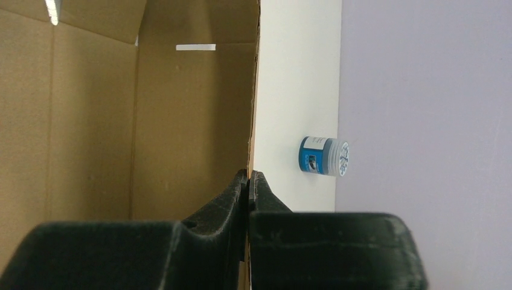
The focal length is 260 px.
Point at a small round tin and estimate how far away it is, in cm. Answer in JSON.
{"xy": [322, 156], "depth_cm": 42.7}
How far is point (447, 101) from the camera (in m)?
0.492
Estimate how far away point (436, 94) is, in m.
0.500
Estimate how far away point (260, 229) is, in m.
0.033
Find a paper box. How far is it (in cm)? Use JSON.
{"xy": [151, 121], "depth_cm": 19.7}
